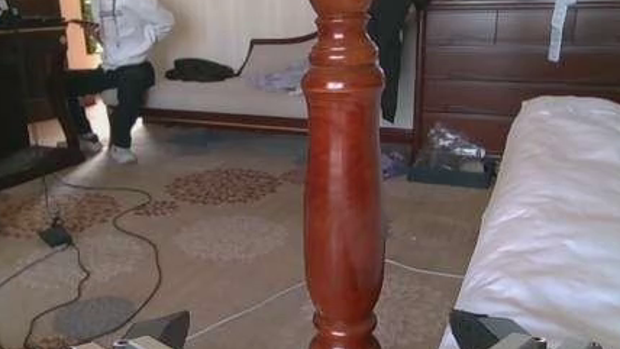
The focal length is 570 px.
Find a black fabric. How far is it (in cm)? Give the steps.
Location: (187, 68)
Edge pixels: (170, 70), (232, 70)
Span in pixels = 232 − 170 = 62 px
Real span ≈ 43.0 cm
Distance = focal length × real span ÷ span in pixels = 570 × 43.0 ÷ 62 = 395.3 cm
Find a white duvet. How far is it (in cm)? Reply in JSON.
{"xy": [614, 242], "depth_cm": 66.2}
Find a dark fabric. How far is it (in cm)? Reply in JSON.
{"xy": [132, 81], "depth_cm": 344.4}
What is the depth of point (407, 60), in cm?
318.9
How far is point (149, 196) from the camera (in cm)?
281.6
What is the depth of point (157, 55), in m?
4.266
